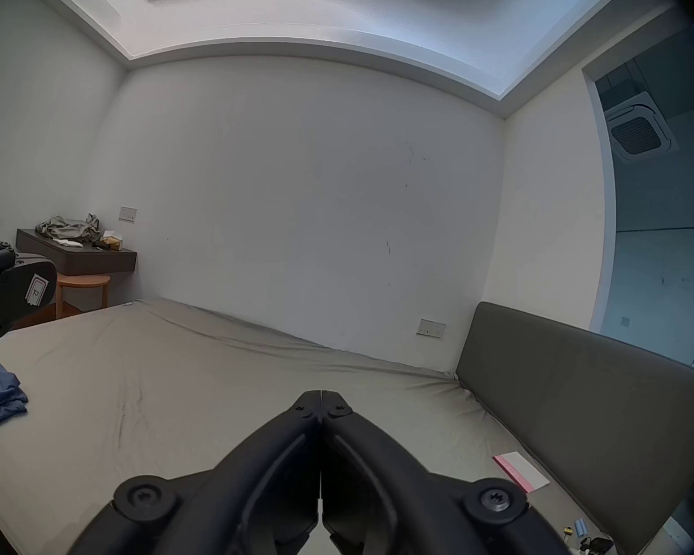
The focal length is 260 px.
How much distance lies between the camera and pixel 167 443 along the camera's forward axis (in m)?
0.404

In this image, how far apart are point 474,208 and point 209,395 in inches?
66.66

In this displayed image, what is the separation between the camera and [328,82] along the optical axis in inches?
54.06

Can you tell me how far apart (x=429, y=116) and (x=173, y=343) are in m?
1.933

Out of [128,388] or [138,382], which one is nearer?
[128,388]

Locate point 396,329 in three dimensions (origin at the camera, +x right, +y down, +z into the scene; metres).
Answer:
(0.298, 0.304, 1.482)

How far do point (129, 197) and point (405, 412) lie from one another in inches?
85.17

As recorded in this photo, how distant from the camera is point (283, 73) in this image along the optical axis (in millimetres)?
1349

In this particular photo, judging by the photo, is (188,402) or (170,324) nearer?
(188,402)

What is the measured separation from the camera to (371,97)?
139.6cm

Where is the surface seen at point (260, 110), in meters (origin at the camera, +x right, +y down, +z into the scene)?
(-0.532, -1.089, 1.361)

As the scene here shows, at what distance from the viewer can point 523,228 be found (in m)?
1.225

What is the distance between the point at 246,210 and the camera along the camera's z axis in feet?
4.580

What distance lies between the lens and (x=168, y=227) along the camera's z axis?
4.486 ft

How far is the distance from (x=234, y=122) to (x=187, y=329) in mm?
1309

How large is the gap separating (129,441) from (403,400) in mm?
1005

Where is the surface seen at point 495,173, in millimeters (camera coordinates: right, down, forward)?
(1020, -708, 1473)

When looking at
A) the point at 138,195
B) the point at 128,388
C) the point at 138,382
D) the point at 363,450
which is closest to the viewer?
the point at 363,450

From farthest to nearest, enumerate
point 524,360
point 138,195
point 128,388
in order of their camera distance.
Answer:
point 138,195 → point 524,360 → point 128,388

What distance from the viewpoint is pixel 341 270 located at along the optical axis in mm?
1447

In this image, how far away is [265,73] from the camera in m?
1.341

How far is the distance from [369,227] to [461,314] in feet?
2.590

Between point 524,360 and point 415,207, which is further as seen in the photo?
point 415,207
